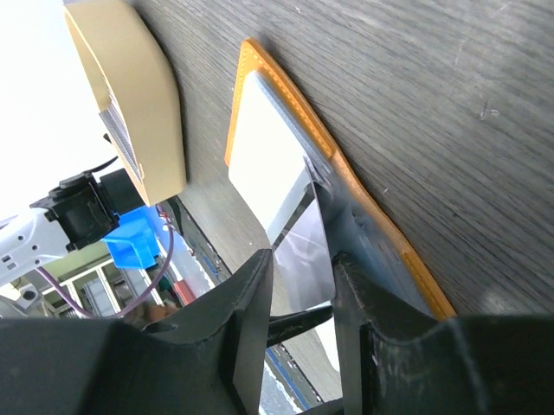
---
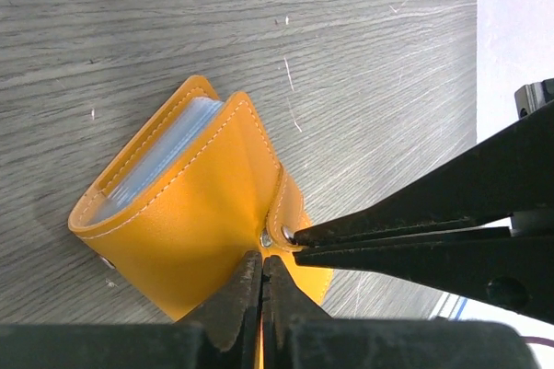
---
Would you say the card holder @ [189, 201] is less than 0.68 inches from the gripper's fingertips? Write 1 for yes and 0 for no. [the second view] 0
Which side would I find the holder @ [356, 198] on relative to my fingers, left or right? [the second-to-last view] right
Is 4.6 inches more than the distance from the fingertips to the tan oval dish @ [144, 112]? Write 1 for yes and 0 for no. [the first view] 0
